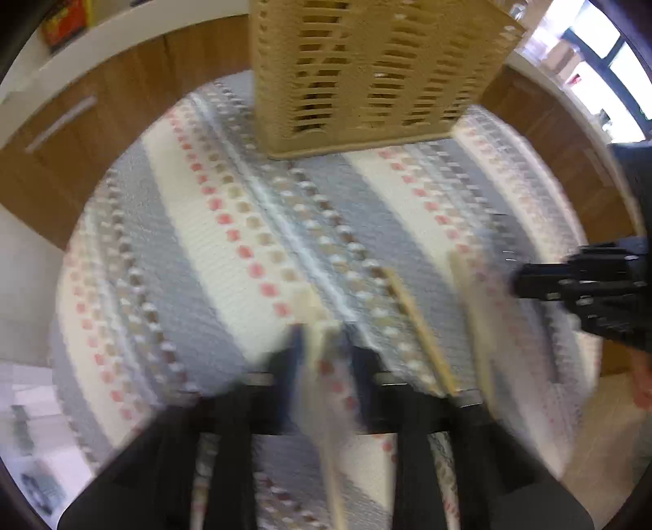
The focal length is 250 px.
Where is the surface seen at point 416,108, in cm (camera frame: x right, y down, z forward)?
(6.6, -11.6, 14.5)

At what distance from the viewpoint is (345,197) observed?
0.16 meters

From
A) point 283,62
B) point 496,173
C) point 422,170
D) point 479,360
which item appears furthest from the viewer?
point 496,173

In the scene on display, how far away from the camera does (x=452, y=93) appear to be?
0.446 feet

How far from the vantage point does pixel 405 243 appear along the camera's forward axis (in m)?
0.15

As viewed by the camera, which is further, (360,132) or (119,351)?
(360,132)

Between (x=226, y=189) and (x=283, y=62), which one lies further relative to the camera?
(x=226, y=189)

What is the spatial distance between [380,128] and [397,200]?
56mm

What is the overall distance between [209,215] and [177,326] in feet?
0.23

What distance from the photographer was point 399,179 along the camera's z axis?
0.554 ft

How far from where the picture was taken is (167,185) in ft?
0.46

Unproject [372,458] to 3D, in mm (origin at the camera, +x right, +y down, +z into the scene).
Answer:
(27, 109, 113)

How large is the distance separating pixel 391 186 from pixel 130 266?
18.4cm

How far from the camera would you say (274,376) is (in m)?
0.08

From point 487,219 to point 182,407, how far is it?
0.752 ft

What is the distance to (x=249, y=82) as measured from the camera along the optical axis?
7.21 inches

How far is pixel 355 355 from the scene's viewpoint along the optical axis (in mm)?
95
